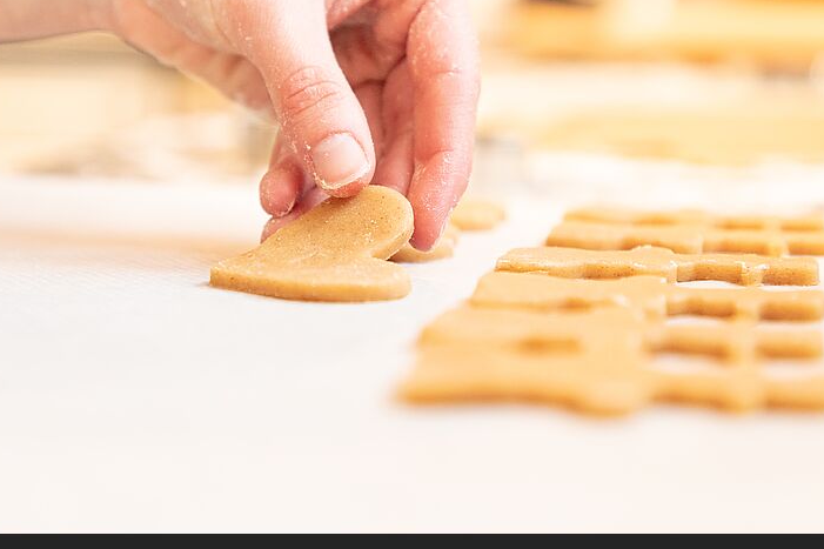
In this photo, of the raw cookie dough shape at (x=601, y=381) and the heart-shaped cookie dough at (x=330, y=252), the one closer to the camera is the raw cookie dough shape.
